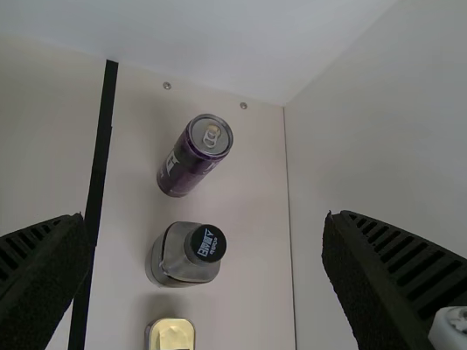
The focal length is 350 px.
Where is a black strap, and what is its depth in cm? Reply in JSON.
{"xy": [77, 336], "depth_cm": 41.0}
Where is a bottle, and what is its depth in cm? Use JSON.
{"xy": [184, 257], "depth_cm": 35.0}
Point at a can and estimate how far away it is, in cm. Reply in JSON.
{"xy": [205, 141], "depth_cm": 38.9}
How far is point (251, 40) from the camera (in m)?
0.51
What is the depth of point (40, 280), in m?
0.08
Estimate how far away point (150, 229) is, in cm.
48.5
